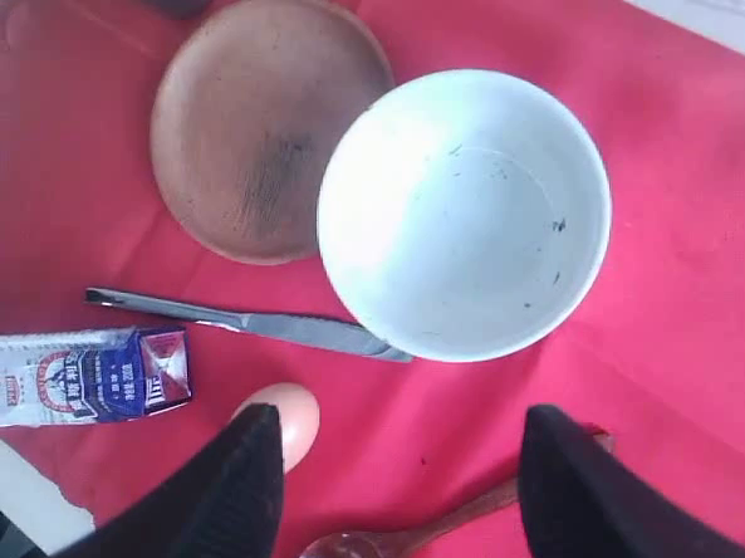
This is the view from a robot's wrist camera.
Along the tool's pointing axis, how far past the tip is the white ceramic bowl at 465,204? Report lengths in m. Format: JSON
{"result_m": 0.207}
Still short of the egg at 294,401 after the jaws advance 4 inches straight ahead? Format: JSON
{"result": true}
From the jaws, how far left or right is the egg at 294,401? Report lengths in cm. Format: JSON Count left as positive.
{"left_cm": 5.3}
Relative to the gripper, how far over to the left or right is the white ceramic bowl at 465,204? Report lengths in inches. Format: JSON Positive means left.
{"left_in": -1.4}
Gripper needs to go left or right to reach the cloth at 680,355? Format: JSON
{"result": "right"}
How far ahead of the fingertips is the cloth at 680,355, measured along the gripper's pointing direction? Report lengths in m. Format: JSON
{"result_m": 0.153}
